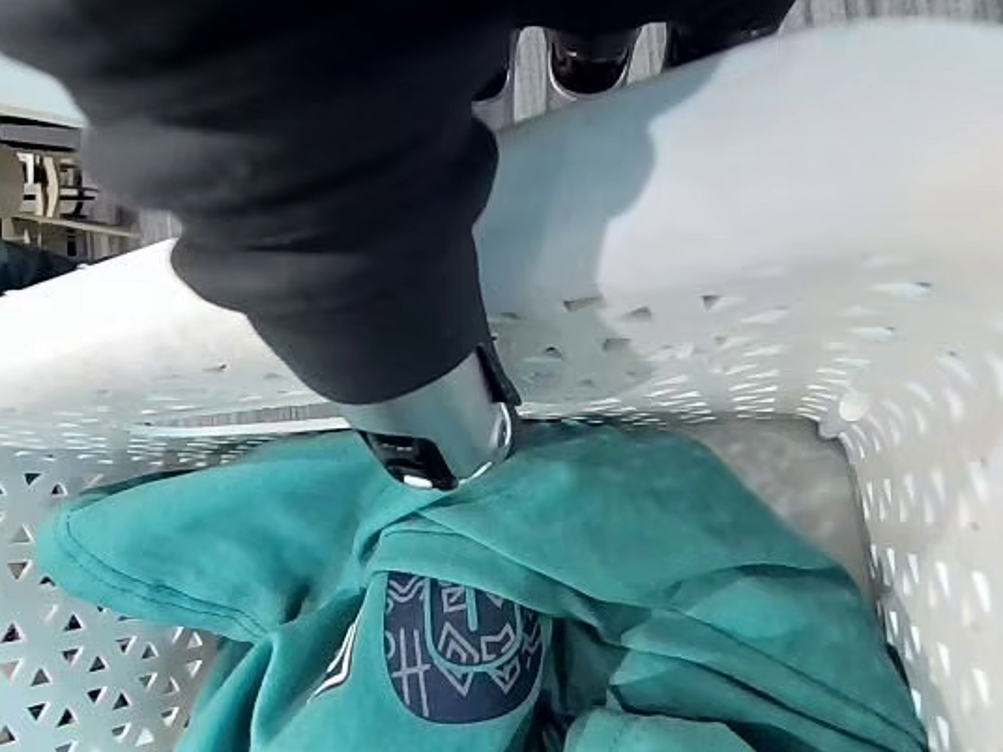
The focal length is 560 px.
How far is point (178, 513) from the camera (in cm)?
18.5
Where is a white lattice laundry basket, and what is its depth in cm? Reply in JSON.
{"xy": [835, 227], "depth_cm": 6.3}
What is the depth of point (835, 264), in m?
0.068
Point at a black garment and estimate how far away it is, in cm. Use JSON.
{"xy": [274, 49], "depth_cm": 4.0}
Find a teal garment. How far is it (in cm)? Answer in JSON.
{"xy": [678, 629], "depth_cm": 14.9}
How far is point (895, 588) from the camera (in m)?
0.150
